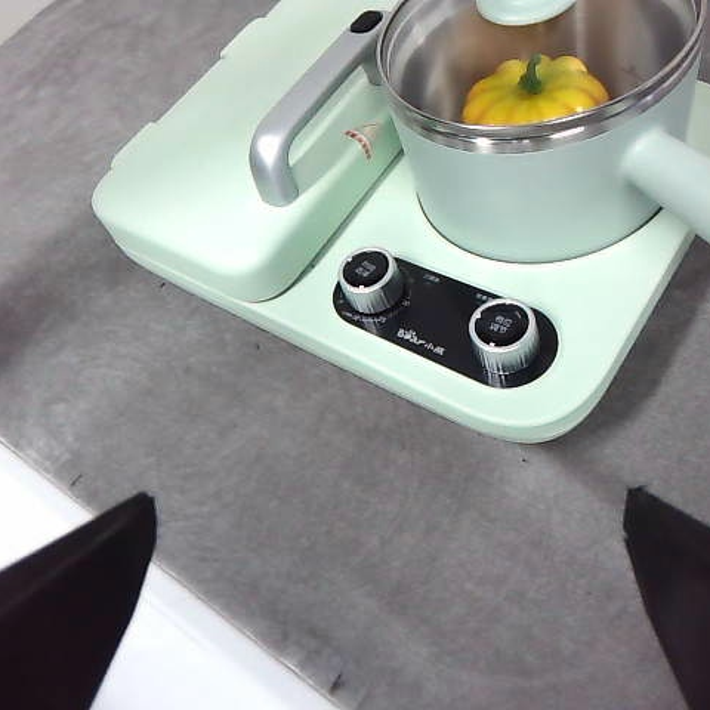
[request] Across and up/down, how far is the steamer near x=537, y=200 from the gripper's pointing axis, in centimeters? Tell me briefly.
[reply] Shift 7.2 cm right and 2.4 cm up.
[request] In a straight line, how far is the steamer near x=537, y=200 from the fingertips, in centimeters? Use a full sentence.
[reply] Measured from the fingertips, the steamer near x=537, y=200 is 23.6 cm away.
